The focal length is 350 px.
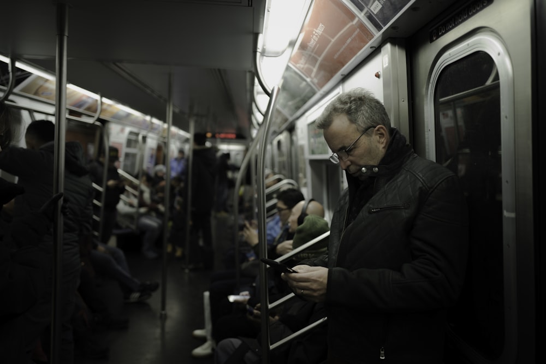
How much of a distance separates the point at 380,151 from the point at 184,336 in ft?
9.34

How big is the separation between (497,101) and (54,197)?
1986 mm

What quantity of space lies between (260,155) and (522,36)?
3.52ft

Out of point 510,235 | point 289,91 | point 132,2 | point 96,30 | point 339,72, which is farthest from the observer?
point 289,91

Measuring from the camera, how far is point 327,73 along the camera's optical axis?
2.71 meters

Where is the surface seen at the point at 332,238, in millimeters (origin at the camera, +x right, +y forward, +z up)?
(256, 1490, -243)

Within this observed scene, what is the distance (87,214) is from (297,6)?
2400 mm

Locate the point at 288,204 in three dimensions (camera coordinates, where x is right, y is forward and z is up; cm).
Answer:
(15, 334, -21)

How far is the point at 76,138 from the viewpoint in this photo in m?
5.07

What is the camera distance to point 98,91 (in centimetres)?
405

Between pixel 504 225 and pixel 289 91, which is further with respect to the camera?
pixel 289 91

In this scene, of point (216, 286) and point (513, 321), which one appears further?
point (216, 286)

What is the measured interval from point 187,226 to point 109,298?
1.55 meters

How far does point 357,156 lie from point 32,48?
7.31 ft

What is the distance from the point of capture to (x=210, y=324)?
3.11 m

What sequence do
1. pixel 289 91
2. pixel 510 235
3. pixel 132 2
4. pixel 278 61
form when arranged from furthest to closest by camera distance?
pixel 289 91
pixel 278 61
pixel 132 2
pixel 510 235

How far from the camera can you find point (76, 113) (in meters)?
4.28

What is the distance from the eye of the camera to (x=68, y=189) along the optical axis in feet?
8.64

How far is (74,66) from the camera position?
3.05 metres

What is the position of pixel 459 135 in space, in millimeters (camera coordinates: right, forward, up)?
(756, 1413, 190)

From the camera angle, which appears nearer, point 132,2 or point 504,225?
point 504,225

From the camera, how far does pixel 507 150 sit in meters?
1.12

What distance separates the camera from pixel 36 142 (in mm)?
2104
